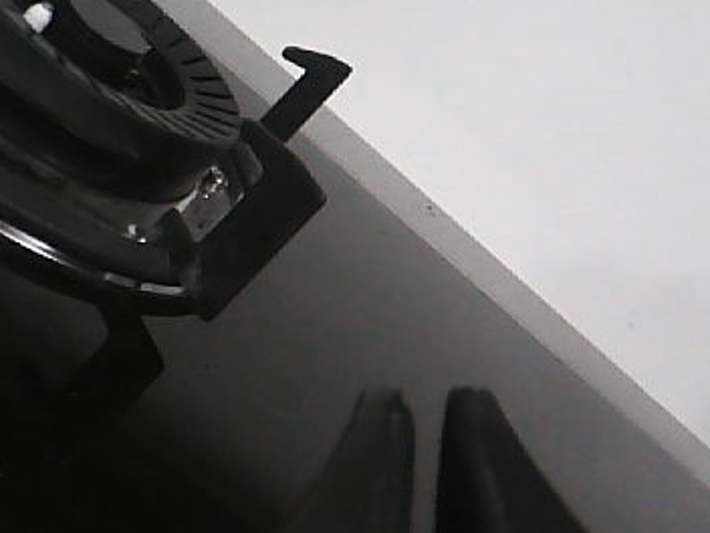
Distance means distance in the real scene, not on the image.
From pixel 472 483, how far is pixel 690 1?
1.734 ft

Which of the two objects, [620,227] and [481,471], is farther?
[620,227]

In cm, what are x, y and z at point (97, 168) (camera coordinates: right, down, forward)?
(-7.2, -2.8, 28.6)

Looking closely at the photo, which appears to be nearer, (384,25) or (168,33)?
(168,33)

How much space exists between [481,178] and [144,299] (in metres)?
0.358

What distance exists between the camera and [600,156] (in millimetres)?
595

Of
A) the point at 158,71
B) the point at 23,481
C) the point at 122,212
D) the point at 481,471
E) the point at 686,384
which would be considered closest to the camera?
the point at 481,471

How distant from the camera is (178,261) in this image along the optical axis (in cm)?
28.0

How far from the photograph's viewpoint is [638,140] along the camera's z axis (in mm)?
590

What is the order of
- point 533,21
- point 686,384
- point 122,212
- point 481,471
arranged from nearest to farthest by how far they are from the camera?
1. point 481,471
2. point 122,212
3. point 533,21
4. point 686,384

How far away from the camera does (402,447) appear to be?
0.098 metres

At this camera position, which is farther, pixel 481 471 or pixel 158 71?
pixel 158 71

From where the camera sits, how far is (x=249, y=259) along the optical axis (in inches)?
10.47

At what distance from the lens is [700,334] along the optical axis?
25.18 inches

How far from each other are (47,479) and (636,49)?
45.4cm

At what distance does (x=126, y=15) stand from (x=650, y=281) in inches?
15.81

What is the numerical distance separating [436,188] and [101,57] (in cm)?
33.0

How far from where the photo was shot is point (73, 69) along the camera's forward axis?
0.276 meters

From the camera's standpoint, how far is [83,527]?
211 mm

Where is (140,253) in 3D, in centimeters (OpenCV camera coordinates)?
(-5.8, -0.4, 27.8)

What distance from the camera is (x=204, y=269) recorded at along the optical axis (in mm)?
273

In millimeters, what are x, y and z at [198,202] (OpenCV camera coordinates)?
(-50, -21, 325)

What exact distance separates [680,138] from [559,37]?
0.324 feet
